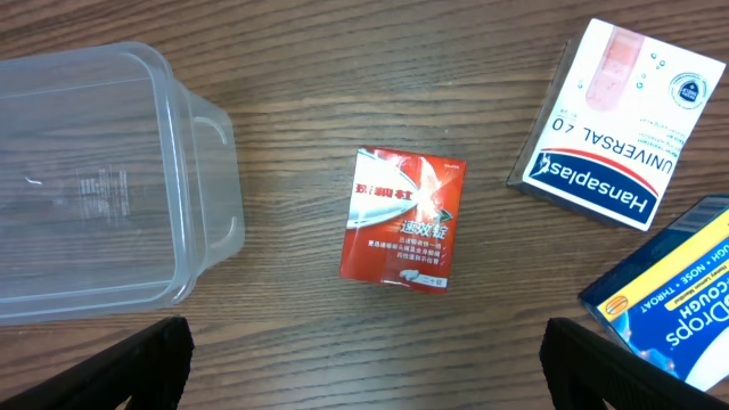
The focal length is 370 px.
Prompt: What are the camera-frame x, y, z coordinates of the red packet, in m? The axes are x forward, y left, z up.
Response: 0.236, -0.030, 0.012

